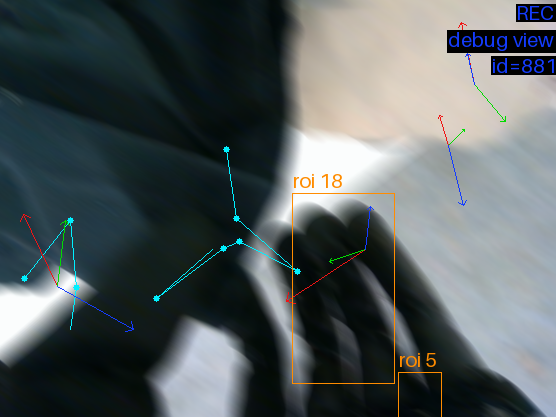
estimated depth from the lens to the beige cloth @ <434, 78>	12.6 inches
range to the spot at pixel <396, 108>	14.2 inches
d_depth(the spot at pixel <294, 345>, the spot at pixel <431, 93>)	13.3 inches
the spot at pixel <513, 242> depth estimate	19.9 inches
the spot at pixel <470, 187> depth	22.5 inches
